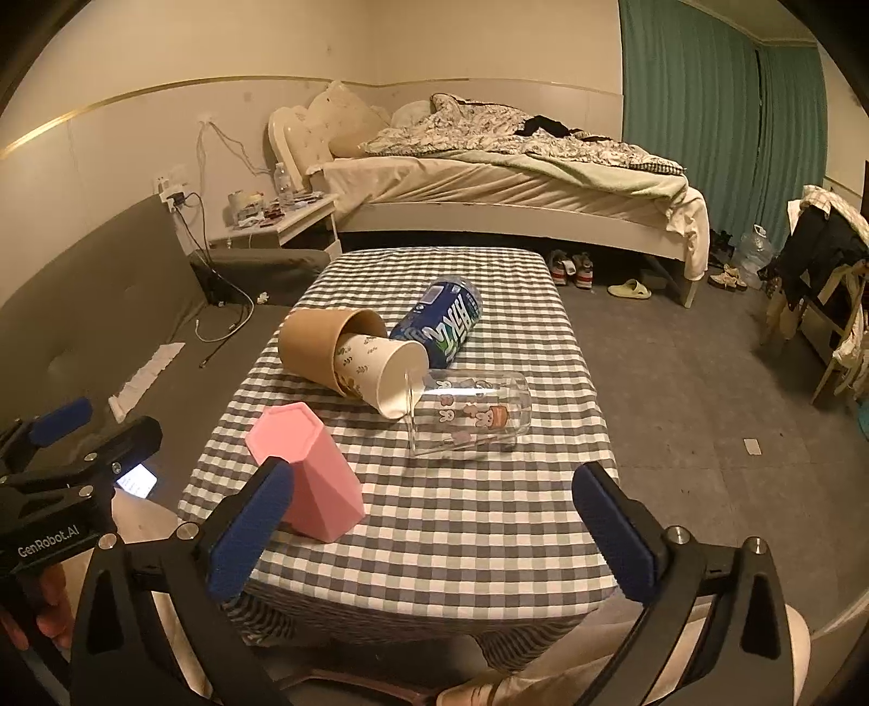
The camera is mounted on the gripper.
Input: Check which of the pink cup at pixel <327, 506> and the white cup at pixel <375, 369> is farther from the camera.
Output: The white cup.
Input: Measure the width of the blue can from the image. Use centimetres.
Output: 6.2 cm.
